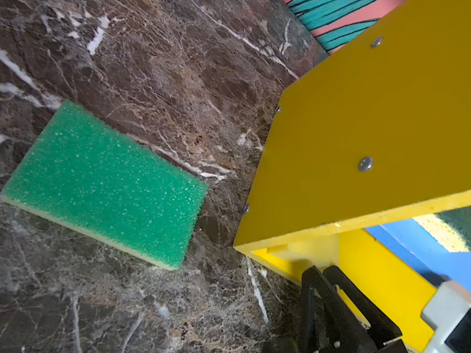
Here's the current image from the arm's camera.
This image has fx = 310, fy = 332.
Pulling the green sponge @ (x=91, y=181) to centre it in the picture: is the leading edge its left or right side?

Right

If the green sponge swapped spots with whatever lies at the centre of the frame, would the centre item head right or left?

Left

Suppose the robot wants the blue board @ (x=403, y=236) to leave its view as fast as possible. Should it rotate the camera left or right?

Left

